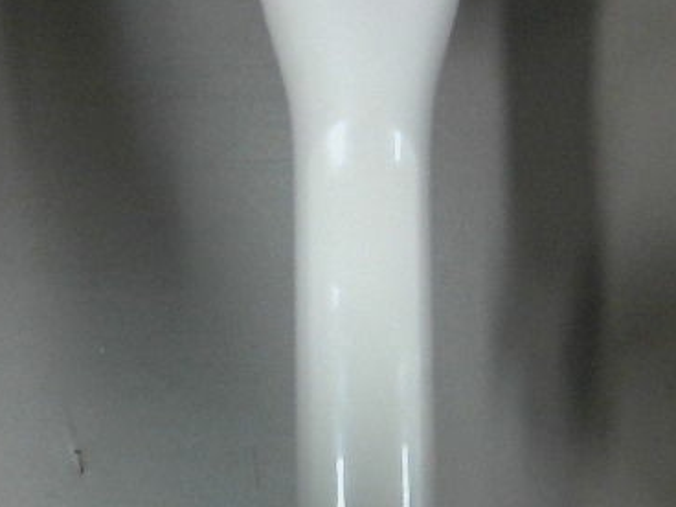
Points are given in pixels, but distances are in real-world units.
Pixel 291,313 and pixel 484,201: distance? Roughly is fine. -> 0.07 m.
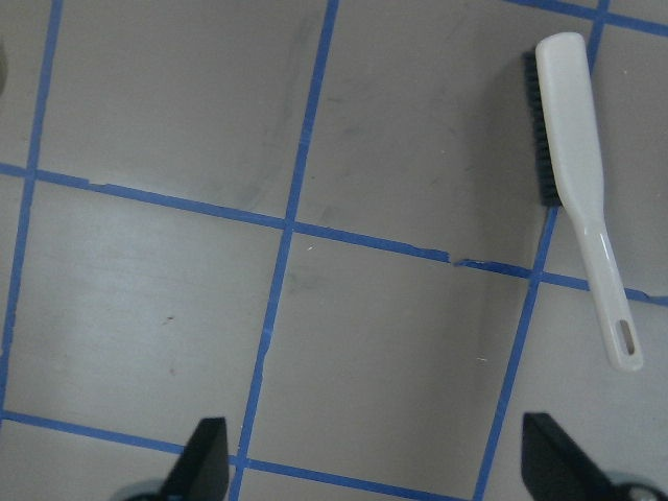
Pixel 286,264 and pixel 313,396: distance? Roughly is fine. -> 0.13 m.
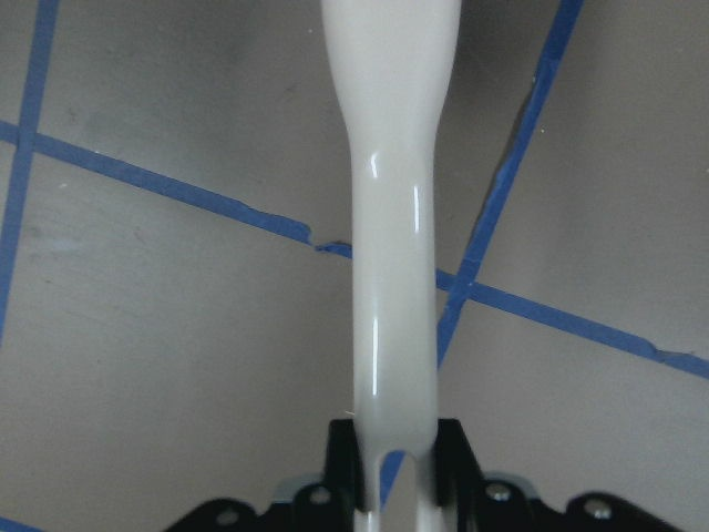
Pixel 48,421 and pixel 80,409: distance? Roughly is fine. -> 0.02 m.
